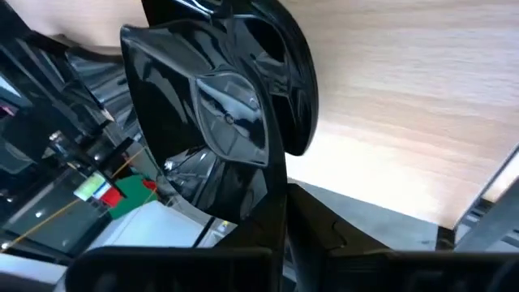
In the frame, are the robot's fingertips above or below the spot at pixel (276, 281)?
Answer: Above
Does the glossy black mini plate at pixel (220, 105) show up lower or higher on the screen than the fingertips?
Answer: Higher
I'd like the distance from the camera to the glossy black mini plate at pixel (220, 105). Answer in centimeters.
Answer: Roughly 11.6 centimetres
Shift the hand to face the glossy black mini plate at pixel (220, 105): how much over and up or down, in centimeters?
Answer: 2.8 centimetres left, 3.4 centimetres up
